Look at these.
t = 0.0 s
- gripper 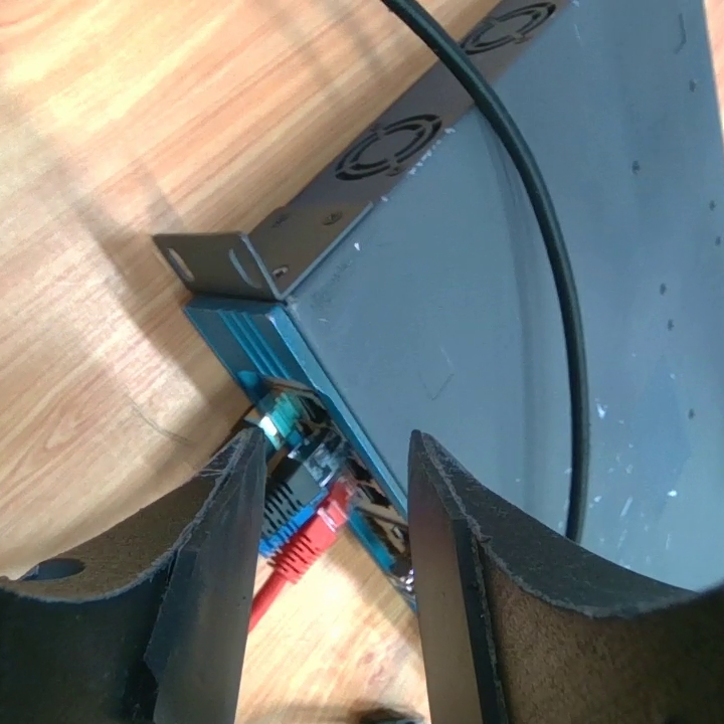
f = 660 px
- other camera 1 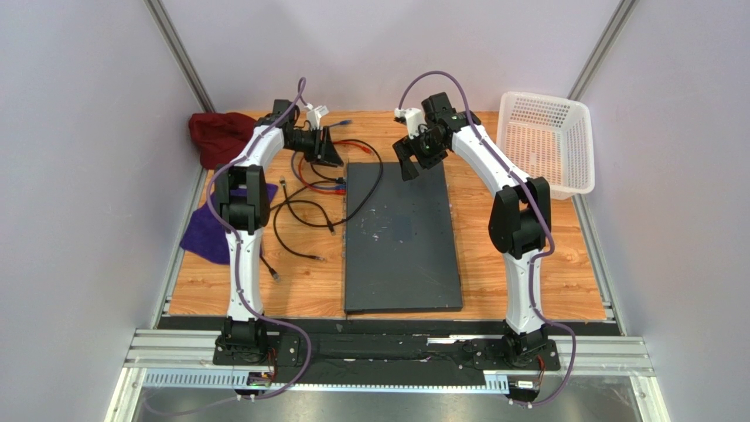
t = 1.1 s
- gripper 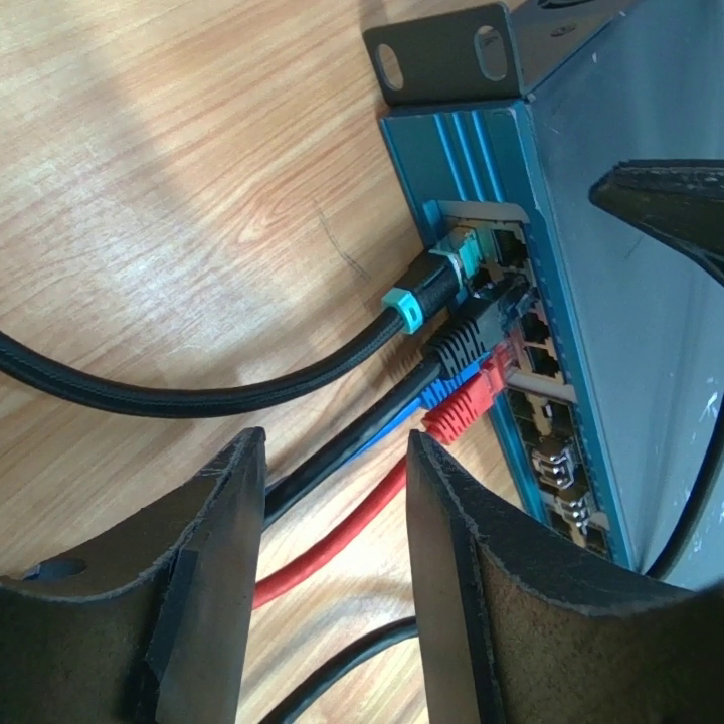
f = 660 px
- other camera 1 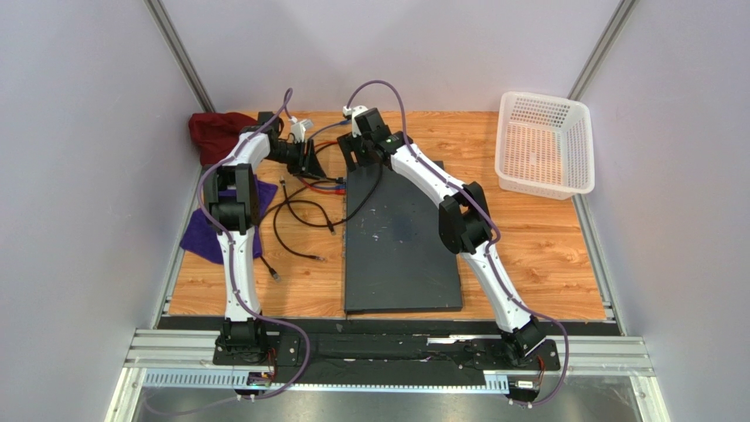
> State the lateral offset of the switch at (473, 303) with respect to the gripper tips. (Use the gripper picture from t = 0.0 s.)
Close to 1.7in to the right.
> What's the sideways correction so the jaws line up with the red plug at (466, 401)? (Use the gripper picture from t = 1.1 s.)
Estimate: 1.5in to the right.
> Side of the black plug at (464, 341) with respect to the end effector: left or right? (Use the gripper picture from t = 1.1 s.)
Pretty sure it's right.
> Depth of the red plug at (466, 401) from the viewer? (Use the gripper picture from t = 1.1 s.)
7.7in or so.
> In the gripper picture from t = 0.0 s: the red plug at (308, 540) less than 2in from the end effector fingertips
no
